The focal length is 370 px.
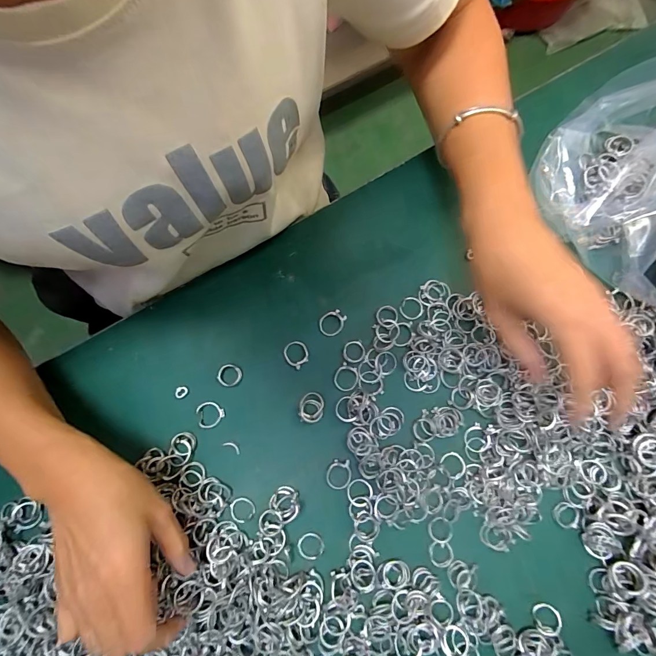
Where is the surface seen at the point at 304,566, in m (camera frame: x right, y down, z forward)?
(-0.019, 0.198, 0.306)

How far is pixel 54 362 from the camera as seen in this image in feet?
1.098

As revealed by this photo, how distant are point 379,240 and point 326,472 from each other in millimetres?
217

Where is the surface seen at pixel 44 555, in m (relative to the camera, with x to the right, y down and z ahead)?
(-0.226, 0.182, 0.299)

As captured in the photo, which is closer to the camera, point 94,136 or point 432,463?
point 94,136

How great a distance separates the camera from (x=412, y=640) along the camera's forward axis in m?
0.289

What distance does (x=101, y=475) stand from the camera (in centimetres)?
24.0

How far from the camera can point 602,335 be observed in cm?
20.6

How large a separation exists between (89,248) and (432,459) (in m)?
0.296

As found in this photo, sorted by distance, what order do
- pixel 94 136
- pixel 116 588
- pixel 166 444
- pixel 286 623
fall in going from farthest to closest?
pixel 166 444
pixel 286 623
pixel 116 588
pixel 94 136

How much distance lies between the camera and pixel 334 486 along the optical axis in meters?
0.316

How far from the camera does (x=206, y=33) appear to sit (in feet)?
0.558

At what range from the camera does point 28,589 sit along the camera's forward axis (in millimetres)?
295

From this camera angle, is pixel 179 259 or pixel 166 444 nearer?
pixel 179 259

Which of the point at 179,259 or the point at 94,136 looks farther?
the point at 179,259

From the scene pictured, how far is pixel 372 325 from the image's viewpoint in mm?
337

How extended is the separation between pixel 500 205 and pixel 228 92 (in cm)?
17.4

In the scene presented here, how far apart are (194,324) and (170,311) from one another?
27 millimetres

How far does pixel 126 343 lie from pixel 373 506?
266mm

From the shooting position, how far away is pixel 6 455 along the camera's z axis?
0.242 meters

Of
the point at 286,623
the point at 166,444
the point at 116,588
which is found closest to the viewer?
the point at 116,588

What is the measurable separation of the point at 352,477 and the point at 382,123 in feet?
4.165

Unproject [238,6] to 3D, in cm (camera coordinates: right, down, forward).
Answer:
(-4.2, -15.0, 16.9)
